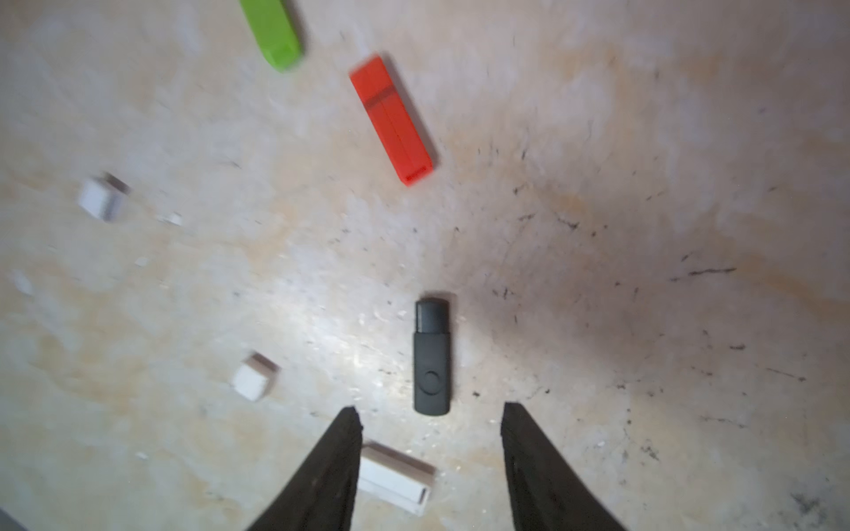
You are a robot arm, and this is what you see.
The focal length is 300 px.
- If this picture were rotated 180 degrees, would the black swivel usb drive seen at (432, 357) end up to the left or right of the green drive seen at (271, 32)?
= left
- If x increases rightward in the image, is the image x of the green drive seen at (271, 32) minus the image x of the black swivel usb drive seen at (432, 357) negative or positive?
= negative
